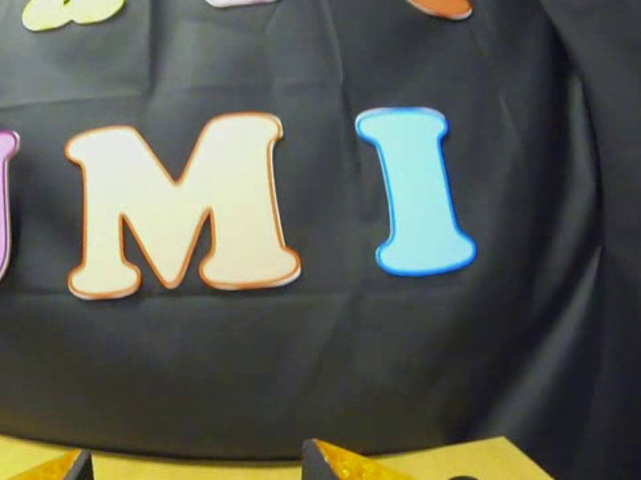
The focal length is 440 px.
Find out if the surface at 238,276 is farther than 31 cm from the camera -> yes
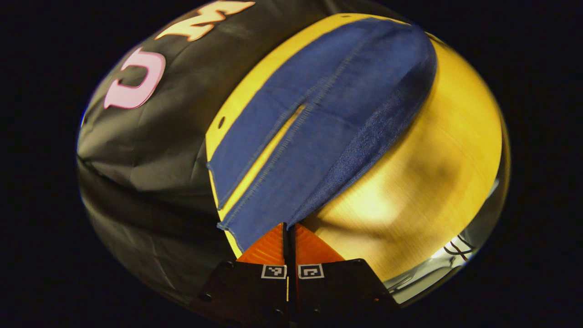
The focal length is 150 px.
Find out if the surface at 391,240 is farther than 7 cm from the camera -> yes
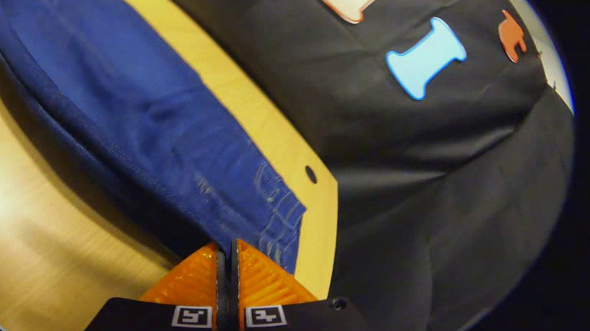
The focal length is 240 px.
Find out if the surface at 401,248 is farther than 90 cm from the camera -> no
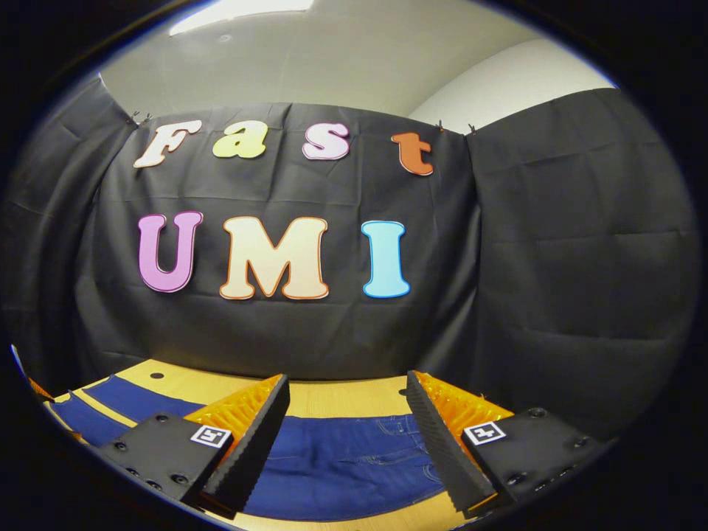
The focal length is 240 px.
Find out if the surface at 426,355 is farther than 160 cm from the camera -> no
